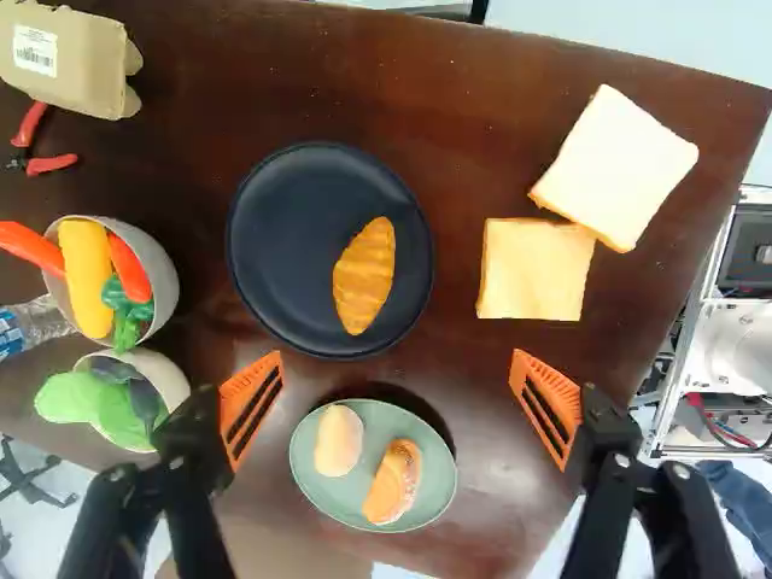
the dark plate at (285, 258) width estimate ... 25.3 cm
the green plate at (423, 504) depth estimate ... 44.8 cm
